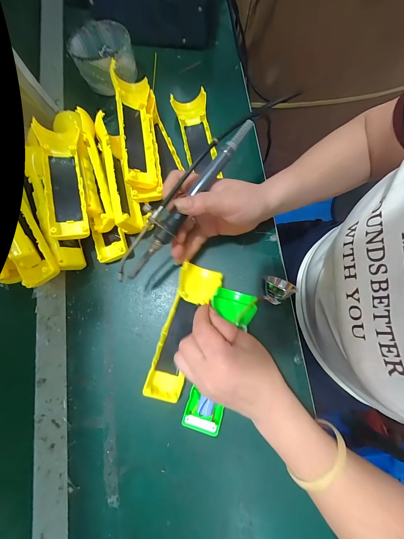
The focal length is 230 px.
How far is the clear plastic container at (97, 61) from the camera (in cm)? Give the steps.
Edges: (77, 28), (114, 95)
Real size ≈ 12.1 cm
Size in the image = sqrt((114 - 77)^2 + (95 - 28)^2) = 77 px
Depth = focal length * real size / size in the image = 230 * 12.1 / 77 = 36.1 cm
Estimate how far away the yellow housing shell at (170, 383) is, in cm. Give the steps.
Edges: (204, 268), (162, 401)
Real size ≈ 17.2 cm
Size in the image = sqrt((204 - 162)^2 + (401 - 268)^2) = 139 px
Depth = focal length * real size / size in the image = 230 * 17.2 / 139 = 28.5 cm
